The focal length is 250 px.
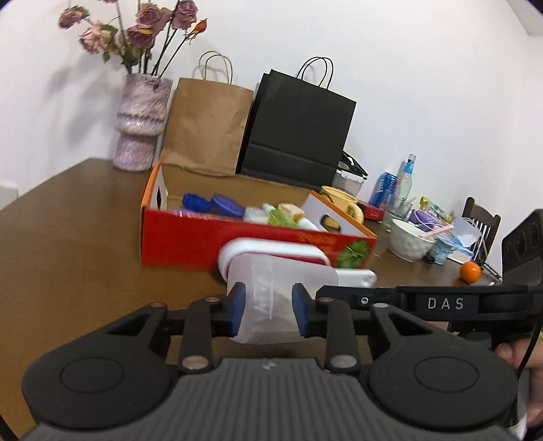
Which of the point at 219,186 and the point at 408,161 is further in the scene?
the point at 408,161

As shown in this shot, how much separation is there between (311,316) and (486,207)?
156.6 centimetres

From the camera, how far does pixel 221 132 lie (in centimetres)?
60.1

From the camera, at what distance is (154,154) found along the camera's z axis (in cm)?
62.3

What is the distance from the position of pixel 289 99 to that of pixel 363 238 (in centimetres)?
40.9

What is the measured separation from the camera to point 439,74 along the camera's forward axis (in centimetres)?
70.8

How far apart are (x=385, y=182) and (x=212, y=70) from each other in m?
0.662

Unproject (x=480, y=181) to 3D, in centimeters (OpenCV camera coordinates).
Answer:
(109.3, -23.5, 96.9)

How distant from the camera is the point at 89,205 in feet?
1.083

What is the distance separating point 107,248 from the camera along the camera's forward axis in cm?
25.7

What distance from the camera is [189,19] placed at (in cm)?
37.3

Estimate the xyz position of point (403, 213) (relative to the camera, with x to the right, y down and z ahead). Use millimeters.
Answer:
(431, -42, 744)

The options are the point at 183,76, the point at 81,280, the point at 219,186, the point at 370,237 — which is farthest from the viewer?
the point at 183,76

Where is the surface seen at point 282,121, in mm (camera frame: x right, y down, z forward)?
(29, -258, 590)

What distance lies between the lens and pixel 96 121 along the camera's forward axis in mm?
561

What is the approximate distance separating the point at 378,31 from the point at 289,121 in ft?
1.674

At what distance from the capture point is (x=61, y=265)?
0.199m

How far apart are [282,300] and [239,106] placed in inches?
22.46

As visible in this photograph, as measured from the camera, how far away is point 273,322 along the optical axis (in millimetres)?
142

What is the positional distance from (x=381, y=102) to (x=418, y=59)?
0.919 ft

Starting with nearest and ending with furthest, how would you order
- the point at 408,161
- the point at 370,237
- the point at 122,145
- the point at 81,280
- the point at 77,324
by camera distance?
1. the point at 77,324
2. the point at 81,280
3. the point at 370,237
4. the point at 122,145
5. the point at 408,161

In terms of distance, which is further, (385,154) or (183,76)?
(385,154)

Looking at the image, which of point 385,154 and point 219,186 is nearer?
point 219,186
